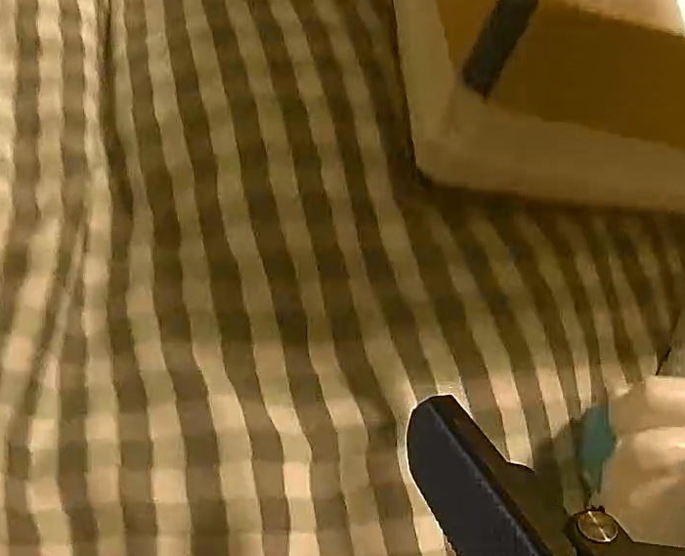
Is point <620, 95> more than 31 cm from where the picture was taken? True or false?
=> false
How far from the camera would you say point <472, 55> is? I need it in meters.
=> 0.147 m
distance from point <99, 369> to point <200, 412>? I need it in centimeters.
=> 3.6 cm
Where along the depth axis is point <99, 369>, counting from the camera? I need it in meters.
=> 0.174 m
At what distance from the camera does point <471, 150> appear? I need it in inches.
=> 7.1 in
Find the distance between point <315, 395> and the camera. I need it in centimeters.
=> 18.2 cm
